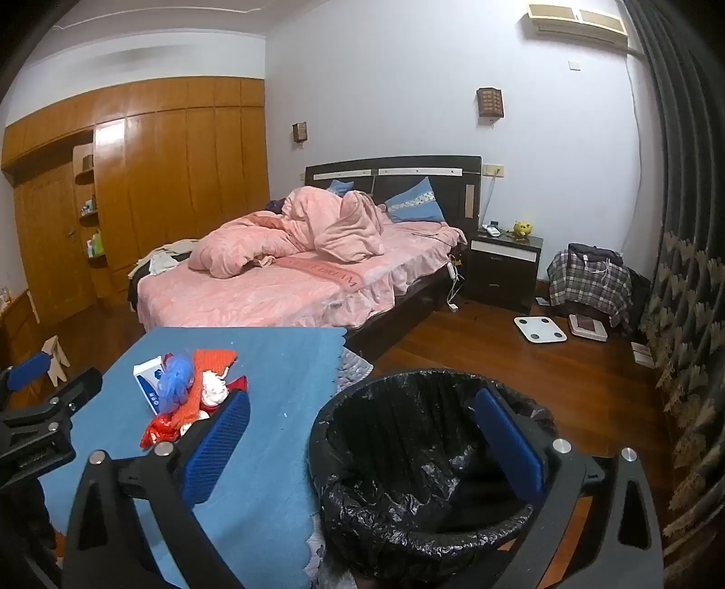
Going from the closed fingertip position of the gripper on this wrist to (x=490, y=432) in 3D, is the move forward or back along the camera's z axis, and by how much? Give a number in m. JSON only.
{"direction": "back", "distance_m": 0.039}

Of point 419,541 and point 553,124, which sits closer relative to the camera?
point 419,541

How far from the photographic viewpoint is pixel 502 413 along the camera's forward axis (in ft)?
0.280

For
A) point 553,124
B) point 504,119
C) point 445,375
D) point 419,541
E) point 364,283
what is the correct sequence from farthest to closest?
1. point 504,119
2. point 553,124
3. point 364,283
4. point 445,375
5. point 419,541

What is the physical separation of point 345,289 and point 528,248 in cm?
122.0

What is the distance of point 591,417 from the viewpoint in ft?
2.731

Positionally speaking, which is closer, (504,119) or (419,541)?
(419,541)

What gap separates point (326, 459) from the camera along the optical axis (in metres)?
0.290

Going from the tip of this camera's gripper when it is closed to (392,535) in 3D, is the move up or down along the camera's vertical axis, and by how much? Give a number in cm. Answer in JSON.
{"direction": "down", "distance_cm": 17.2}

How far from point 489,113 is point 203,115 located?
3.134 metres

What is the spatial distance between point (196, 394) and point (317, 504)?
0.227 meters

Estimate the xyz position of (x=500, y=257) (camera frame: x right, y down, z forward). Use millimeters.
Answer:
(896, -339, 1632)

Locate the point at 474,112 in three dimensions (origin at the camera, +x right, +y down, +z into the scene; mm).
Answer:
(866, -1528, 1632)

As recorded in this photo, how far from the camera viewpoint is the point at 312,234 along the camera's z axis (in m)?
1.368

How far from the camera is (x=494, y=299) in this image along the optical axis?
1.766m

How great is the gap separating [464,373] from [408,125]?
7.630ft

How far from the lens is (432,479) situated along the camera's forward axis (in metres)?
0.419

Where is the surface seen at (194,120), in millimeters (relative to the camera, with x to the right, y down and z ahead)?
(-2018, -2263, 2295)

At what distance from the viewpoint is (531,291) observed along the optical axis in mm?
1576

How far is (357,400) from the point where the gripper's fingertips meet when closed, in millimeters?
310

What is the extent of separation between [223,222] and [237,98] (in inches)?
68.15

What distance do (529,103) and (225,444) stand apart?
237.3cm

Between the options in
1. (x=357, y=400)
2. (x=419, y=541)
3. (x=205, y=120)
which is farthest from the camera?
(x=205, y=120)

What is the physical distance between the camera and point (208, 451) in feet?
0.247

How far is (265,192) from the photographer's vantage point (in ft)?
11.472

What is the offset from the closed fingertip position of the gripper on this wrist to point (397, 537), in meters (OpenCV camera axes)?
(0.031, 0.173, 0.062)
